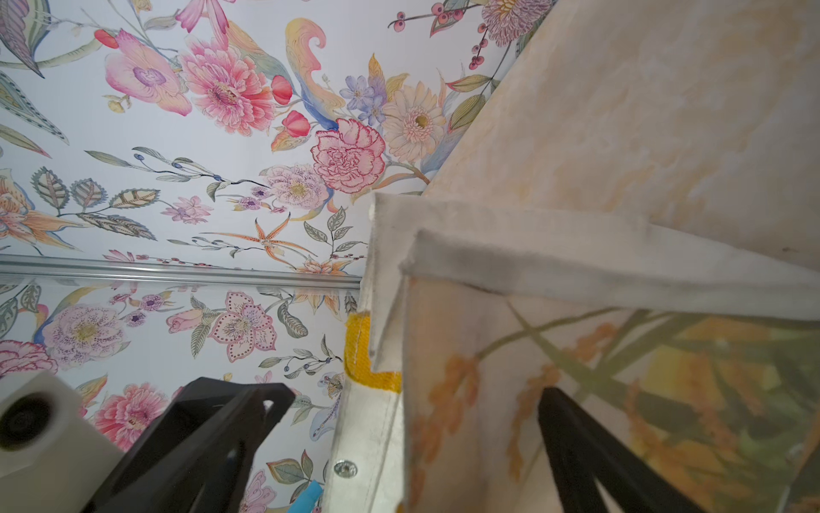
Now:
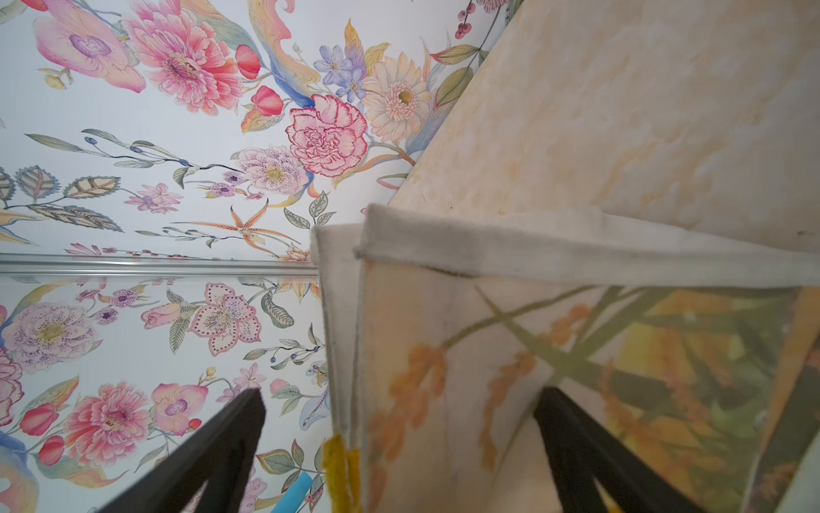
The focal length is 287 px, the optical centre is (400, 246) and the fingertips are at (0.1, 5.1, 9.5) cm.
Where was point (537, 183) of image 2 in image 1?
[545, 202]
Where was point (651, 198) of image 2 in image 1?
[651, 216]
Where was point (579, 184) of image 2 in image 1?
[584, 203]
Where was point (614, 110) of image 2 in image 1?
[615, 136]
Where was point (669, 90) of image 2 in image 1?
[664, 119]
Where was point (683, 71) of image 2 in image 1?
[676, 102]
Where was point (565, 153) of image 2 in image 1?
[570, 174]
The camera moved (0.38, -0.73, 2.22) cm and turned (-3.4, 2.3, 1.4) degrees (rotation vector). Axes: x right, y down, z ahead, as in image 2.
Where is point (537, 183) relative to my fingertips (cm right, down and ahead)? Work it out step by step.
Match in image 1: (545, 202)
Lens distortion: small
Corrected for the turn = (545, 202) rotated by (3.4, -2.3, -1.4) degrees = (531, 182)
Disparity in x = 531 - 537 = -6 px, too small to triangulate
Depth ≈ 29.0 cm
Right of the camera ≈ 13.9 cm
Down from the camera ≈ -5.9 cm
From the fingertips = (right, down, depth) - fingertips = (13.9, -5.9, 29.0) - (0.1, 5.1, 9.5) = (13.8, -11.0, 19.5) cm
Between the fingers? no
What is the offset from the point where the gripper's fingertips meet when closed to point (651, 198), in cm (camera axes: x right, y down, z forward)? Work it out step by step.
Match in image 1: (651, 216)
Lens distortion: small
Corrected for the turn = (651, 216) rotated by (3.4, -2.3, -1.4) degrees = (632, 194)
Disparity in x = 632 - 651 = -19 px
Pixels from centre = 632 - 400 = 232 px
Depth = (focal length * move right - pixels from centre * move ahead) / disparity = (287 * 0.38 - 232 * 2.22) / (-19) = (109.06 - 515.04) / (-19) = -405.98 / (-19) = 21.4 cm
Right of the camera ≈ 18.8 cm
Down from the camera ≈ -3.3 cm
From the fingertips = (right, down, depth) - fingertips = (18.8, -3.3, 21.4) - (0.1, 5.1, 9.5) = (18.7, -8.4, 11.9) cm
Between the fingers? no
